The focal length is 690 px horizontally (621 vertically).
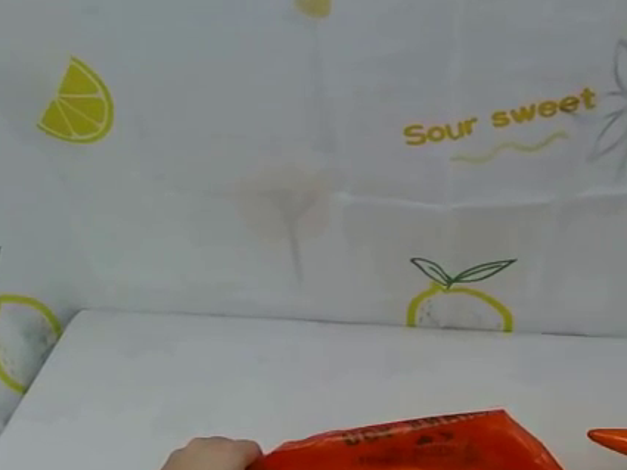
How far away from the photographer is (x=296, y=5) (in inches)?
22.33

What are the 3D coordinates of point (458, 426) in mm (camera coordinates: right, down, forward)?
(139, 205, 649)

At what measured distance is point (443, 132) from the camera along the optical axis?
0.635 m

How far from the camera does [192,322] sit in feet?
3.017

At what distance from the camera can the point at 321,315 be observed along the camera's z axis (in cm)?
89.1

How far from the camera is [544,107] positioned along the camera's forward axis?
1.984 ft

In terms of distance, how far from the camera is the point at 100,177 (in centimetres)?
75.3

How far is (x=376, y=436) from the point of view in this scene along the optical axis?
0.623 m

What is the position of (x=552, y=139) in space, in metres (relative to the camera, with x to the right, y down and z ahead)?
(0.219, -0.097, 0.628)

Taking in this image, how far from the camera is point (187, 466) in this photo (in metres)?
0.560

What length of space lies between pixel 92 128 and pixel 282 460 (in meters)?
0.402

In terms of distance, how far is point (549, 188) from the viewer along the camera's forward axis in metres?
0.676

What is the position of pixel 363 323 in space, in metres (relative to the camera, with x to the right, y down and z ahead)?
(0.065, 0.127, 0.885)
